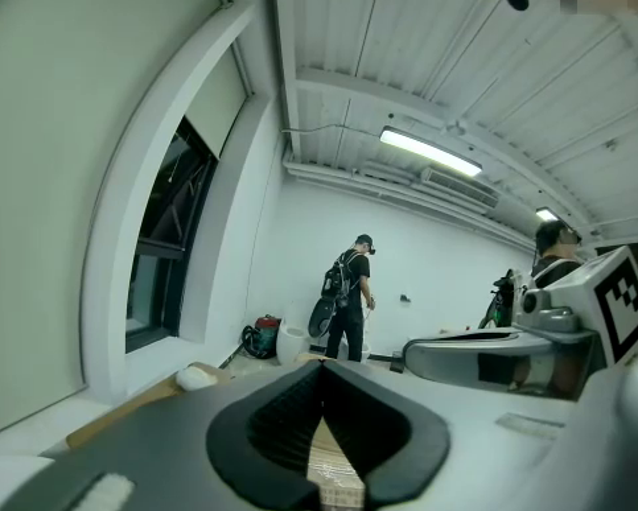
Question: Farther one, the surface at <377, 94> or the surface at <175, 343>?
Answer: surface at <377, 94>

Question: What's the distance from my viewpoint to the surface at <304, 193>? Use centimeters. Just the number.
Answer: 306

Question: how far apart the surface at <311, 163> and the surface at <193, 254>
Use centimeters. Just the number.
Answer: 251

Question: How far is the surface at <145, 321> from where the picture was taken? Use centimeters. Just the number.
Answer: 128

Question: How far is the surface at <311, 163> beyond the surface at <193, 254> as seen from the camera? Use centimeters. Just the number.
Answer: 181

